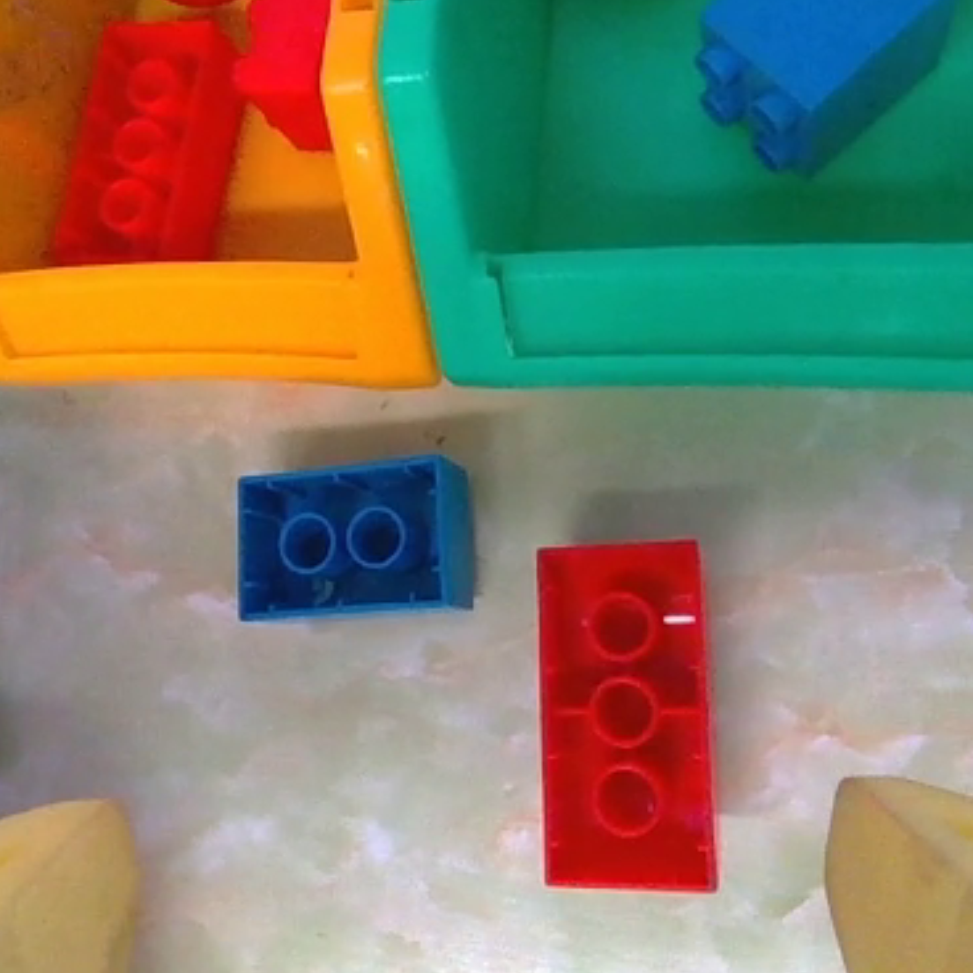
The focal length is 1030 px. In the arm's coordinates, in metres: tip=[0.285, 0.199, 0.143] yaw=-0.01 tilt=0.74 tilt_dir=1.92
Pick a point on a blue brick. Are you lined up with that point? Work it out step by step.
Blue brick: pixel (355, 538)
Where the gripper would land if lowered vertically: (659, 762)
Error right in the image ~ -0.061 m
Error up in the image ~ 0.046 m
Image right, in the arm's axes = (cos(yaw), sin(yaw)) = (cos(-0.01), sin(-0.01)) = (1.000, -0.010)
Image up, in the arm's axes = (-sin(yaw), cos(yaw)) = (0.010, 1.000)
Move = error right * image right + error up * image up = -0.061 * (1.000, -0.010) + 0.046 * (0.010, 1.000) = (-0.061, 0.047) m
Goal = tip + move = (0.285, 0.199) + (-0.061, 0.047) = (0.224, 0.246) m
Length of the move = sqrt((-0.061)**2 + 0.047**2) = 0.077 m
Lined up (within 0.02 m)? 0.077 >= 0.02, so no
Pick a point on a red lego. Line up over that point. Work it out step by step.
Red lego: pixel (625, 672)
Where the gripper would land if lowered vertically: (659, 762)
Error right in the image ~ -0.006 m
Error up in the image ~ 0.016 m
Image right, in the arm's axes = (cos(yaw), sin(yaw)) = (cos(-0.01), sin(-0.01)) = (1.000, -0.010)
Image up, in the arm's axes = (-sin(yaw), cos(yaw)) = (0.010, 1.000)
Move = error right * image right + error up * image up = -0.006 * (1.000, -0.010) + 0.016 * (0.010, 1.000) = (-0.006, 0.016) m
Goal = tip + move = (0.285, 0.199) + (-0.006, 0.016) = (0.279, 0.215) m
Length of the move = sqrt((-0.006)**2 + 0.016**2) = 0.017 m
Lined up already (within 0.02 m)? 0.017 < 0.02, so yes
